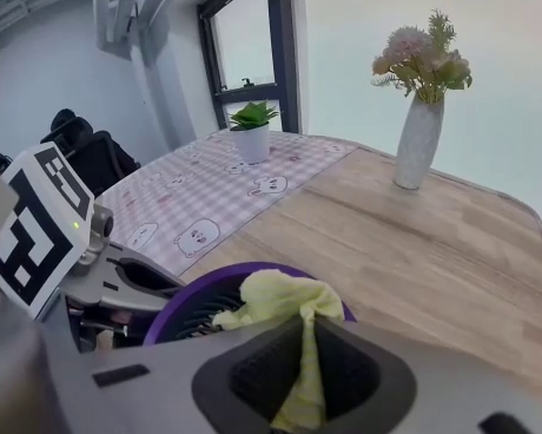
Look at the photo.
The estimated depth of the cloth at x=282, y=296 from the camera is 11 centimetres.
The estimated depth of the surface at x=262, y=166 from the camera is 48 centimetres.
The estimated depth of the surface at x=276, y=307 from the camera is 11 centimetres.
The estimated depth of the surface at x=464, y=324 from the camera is 10 centimetres.
